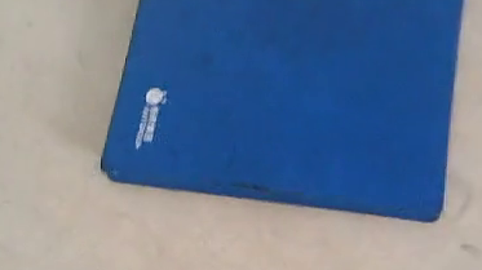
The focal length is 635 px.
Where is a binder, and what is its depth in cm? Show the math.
Position in the image: (288, 80)
Edges: (125, 60), (452, 92)
Apparent span = sqrt((452 - 125)^2 + (92 - 60)^2) = 329 px
Physical span: about 18.8 cm
Depth = focal length * physical span / apparent span = 635 * 18.8 / 329 = 36.3 cm
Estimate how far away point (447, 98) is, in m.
0.349
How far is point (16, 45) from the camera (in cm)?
41.4
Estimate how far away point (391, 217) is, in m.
0.352
